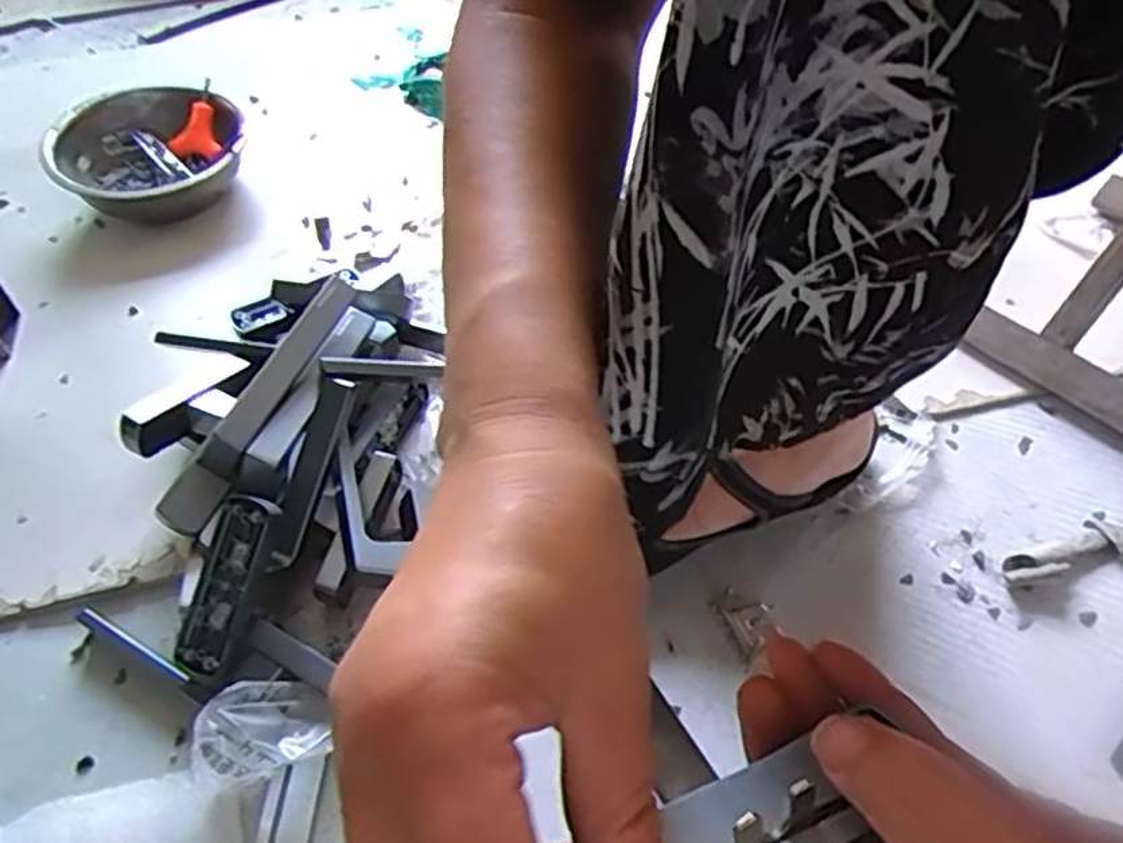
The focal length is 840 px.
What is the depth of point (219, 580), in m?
0.47
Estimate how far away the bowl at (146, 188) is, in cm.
80.8
